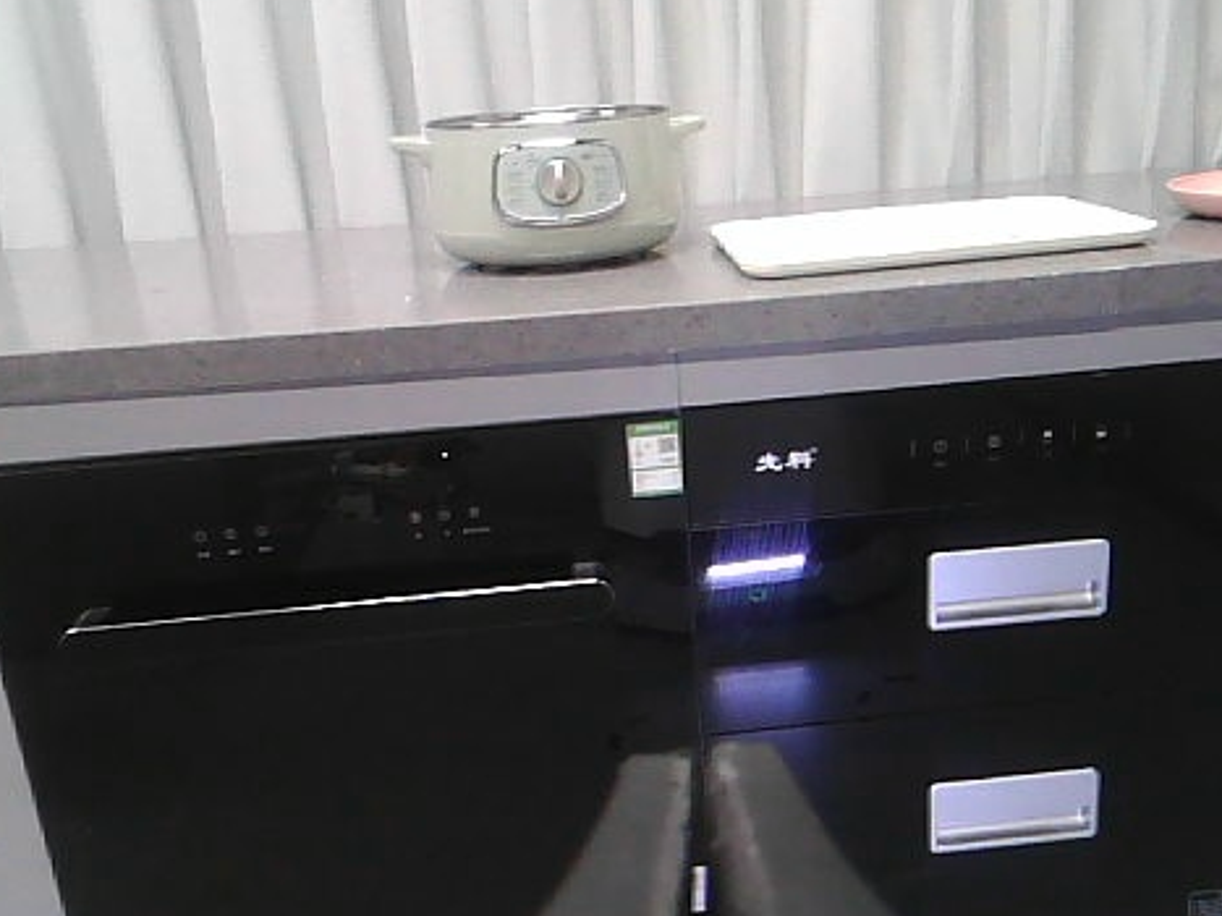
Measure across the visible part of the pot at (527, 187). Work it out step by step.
Real size ≈ 23.4 cm
Endpoints: (431, 195), (679, 177)
Size in the image = √((679 - 431)² + (195 - 177)²) = 249 px
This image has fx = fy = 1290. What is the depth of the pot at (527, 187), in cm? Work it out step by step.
Depth = focal length · real size / size in the image = 1290 · 23.4 / 249 = 121.2 cm
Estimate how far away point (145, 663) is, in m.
1.091
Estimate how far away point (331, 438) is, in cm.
105.5
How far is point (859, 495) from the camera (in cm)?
112.8
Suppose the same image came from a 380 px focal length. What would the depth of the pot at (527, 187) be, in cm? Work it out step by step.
Depth = focal length · real size / size in the image = 380 · 23.4 / 249 = 35.7 cm
